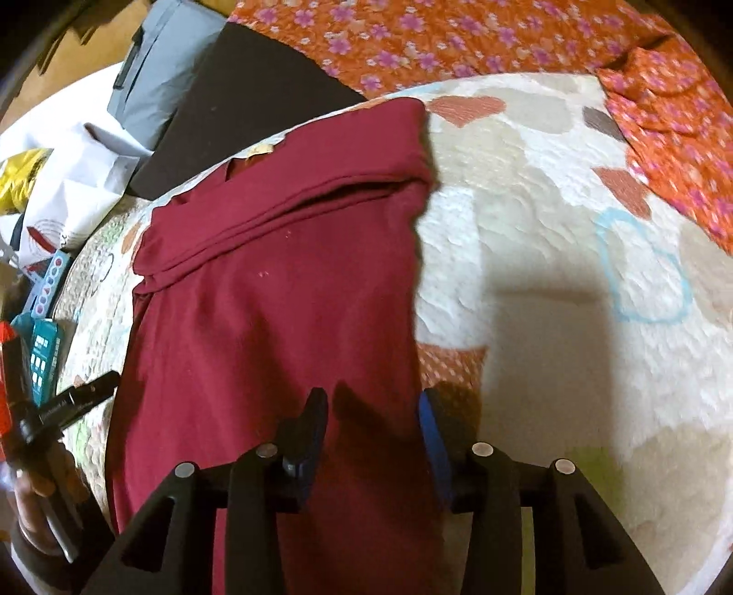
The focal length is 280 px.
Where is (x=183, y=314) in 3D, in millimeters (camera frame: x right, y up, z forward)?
(-172, 9, 223)

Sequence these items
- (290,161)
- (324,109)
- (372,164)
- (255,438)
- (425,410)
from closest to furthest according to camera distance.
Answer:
(425,410), (255,438), (372,164), (290,161), (324,109)

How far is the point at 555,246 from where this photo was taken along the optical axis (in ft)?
0.480

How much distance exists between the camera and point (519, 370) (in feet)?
0.410

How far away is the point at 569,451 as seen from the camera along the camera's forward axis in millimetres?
99

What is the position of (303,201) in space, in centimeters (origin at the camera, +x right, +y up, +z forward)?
(-4.7, 9.0, 19.1)

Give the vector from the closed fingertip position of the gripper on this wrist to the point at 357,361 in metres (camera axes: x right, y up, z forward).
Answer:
(-0.007, 0.017, 0.014)

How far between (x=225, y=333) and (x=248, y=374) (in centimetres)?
4.6

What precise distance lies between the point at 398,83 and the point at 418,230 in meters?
0.340

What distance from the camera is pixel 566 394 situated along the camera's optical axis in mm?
112

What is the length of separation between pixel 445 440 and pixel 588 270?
0.464 feet

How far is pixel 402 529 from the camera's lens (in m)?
0.102

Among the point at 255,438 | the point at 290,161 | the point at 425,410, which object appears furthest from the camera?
the point at 290,161

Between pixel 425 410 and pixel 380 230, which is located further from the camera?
pixel 380 230

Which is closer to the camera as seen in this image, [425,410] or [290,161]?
[425,410]

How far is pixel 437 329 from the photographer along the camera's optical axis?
0.149m

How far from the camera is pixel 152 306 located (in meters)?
0.262

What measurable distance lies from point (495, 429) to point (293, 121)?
514 millimetres

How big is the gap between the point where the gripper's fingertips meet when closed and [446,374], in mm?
40

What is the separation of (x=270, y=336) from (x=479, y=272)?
13.2cm

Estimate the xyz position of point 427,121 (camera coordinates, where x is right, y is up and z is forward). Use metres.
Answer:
(0.061, 0.211, 0.234)

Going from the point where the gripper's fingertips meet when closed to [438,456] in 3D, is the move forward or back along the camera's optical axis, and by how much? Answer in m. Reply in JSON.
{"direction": "back", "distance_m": 0.048}

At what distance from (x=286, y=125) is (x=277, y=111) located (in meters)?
0.033

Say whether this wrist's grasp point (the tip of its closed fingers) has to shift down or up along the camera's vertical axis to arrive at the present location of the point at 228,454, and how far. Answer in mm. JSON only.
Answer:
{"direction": "down", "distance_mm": 39}

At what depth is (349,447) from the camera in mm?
123

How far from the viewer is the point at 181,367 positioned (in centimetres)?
19.1

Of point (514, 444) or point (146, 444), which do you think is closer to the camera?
point (514, 444)
